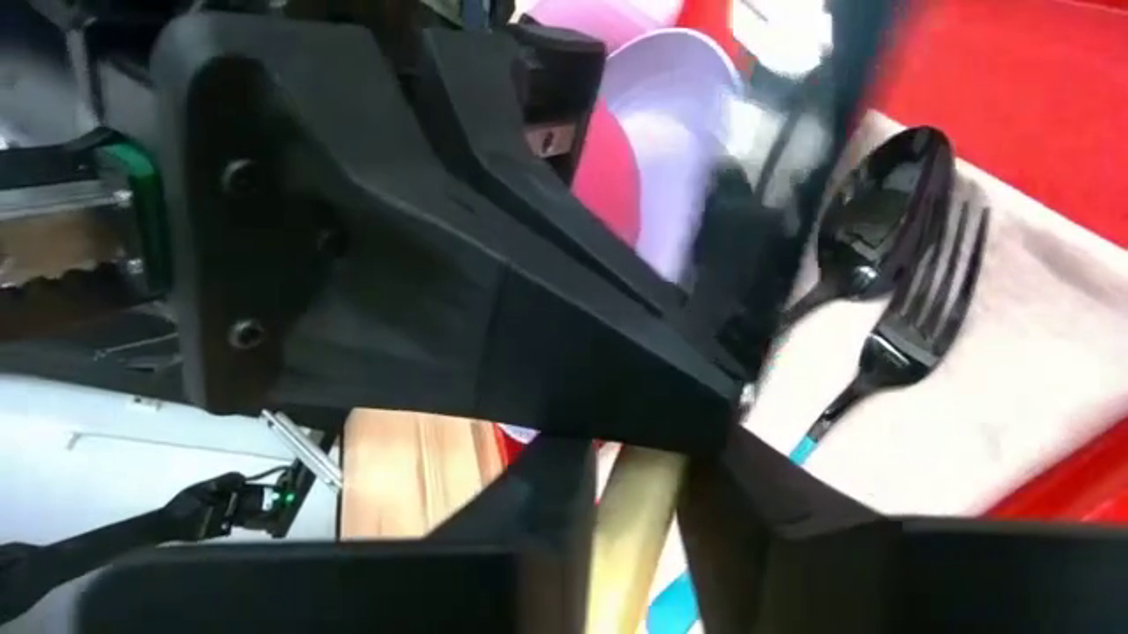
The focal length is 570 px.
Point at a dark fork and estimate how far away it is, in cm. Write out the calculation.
Location: (906, 346)
Endpoints: (875, 326), (937, 364)
Size in the image = √((937 - 875)² + (364 - 326)²) = 73 px
True size ≈ 2.4 cm
Depth = focal length · true size / size in the image = 570 · 2.4 / 73 = 18.7 cm
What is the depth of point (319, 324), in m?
0.091
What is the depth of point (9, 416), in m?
2.197
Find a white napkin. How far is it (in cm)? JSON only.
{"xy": [945, 441], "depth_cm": 17.3}
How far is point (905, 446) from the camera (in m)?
0.183
